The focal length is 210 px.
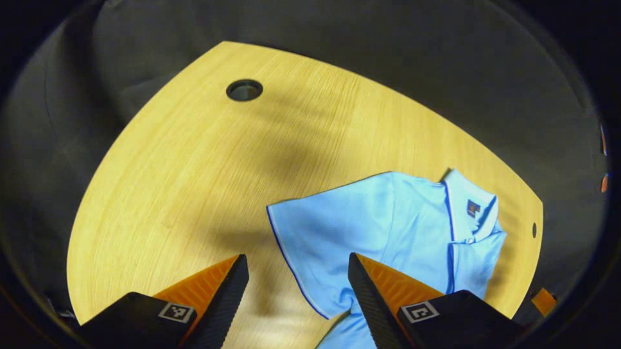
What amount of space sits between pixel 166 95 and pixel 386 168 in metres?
0.357

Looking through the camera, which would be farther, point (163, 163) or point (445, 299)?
point (163, 163)

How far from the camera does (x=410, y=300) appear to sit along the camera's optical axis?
2.98 inches

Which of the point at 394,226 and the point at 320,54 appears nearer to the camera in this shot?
the point at 394,226

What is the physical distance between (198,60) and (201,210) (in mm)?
309

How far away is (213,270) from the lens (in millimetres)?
109

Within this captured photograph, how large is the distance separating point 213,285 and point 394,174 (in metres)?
0.247

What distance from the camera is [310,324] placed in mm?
171

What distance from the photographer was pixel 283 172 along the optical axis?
23.6 centimetres

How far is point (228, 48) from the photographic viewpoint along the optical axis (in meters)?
0.303

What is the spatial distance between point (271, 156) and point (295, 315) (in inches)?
8.37

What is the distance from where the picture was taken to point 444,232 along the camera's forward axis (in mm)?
239

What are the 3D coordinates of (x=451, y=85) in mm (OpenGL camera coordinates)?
(233, 166, -247)

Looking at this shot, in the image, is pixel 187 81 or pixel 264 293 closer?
pixel 264 293

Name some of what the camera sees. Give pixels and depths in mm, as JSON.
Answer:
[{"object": "shirt", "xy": [388, 232], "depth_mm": 226}, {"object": "table", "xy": [176, 187], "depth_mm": 204}]

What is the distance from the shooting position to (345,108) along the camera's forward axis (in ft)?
0.957

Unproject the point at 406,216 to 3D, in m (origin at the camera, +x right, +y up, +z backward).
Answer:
(0.125, -0.061, -0.241)

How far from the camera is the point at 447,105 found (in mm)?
296
